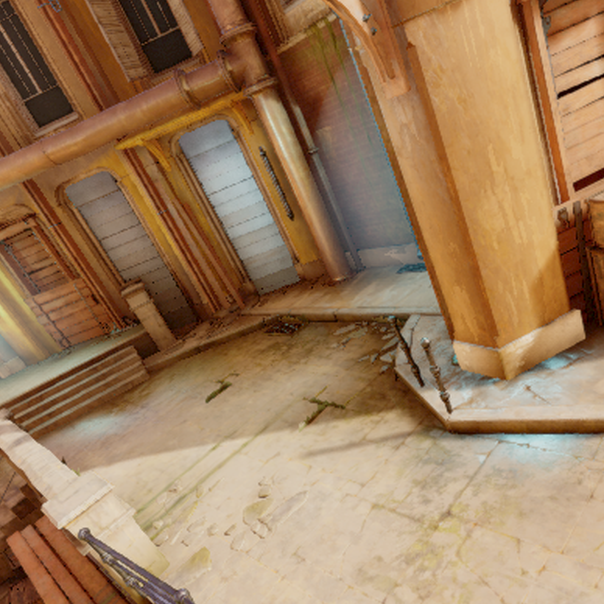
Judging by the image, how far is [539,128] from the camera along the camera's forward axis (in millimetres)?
5149

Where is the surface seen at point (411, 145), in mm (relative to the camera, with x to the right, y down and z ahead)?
(1092, -1481, 4913)

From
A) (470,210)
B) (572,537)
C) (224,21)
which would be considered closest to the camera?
(572,537)

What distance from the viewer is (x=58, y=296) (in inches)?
538

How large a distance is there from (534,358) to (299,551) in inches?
129

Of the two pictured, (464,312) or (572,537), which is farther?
(464,312)

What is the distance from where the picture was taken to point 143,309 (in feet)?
40.1

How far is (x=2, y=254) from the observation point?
1352 cm

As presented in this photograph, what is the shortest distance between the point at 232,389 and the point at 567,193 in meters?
6.10

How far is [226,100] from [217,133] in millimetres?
1197

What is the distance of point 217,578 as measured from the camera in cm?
479

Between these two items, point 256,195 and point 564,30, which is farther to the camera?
point 256,195

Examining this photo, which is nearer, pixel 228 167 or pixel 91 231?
pixel 228 167

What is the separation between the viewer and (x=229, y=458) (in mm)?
6785

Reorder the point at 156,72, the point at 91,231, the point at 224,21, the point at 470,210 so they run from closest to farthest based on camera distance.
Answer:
1. the point at 470,210
2. the point at 224,21
3. the point at 156,72
4. the point at 91,231

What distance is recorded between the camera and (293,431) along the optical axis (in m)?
6.67

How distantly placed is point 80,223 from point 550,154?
11.0 metres

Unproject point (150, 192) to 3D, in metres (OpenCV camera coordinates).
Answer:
(-3.20, -2.31, 12.02)

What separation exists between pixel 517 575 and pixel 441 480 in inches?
51.8

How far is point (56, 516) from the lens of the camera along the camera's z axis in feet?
15.8

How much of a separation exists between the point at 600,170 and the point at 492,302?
225 centimetres

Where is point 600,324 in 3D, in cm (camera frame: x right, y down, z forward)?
(355, 26, 546)

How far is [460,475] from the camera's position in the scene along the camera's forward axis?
4.53 metres
